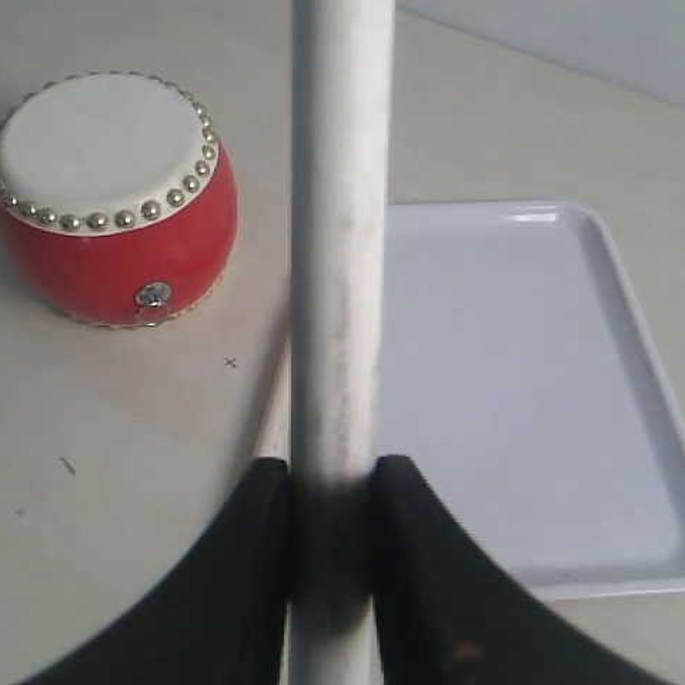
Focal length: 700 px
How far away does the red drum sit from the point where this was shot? 0.359 m
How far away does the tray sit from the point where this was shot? 0.411 m
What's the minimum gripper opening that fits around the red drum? 0.126 m
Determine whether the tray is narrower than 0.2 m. yes
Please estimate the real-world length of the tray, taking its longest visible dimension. 0.261 m
